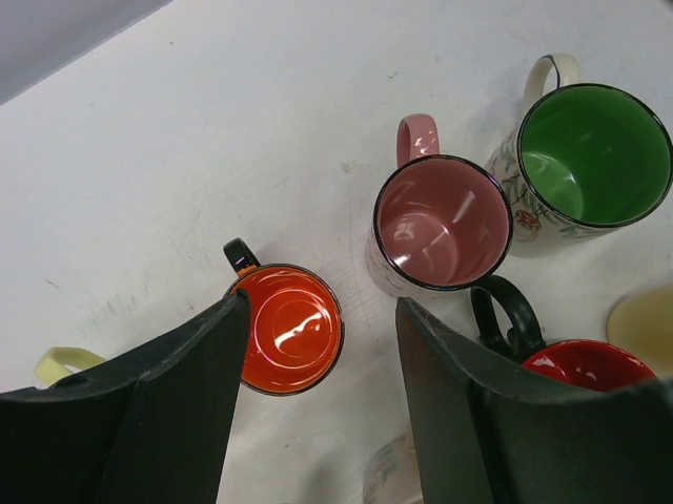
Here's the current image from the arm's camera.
(1) Would a coin placed midway between the red mug located at column 592, row 364 and the orange mug located at column 296, row 341 be on the left of the orange mug located at column 296, row 341 in the photo?
Solution: no
(2) To guard the orange mug located at column 296, row 341 against a sideways collision with the red mug located at column 592, row 364, on which side of the orange mug located at column 296, row 341 should a bumper go, right or left?
Solution: right
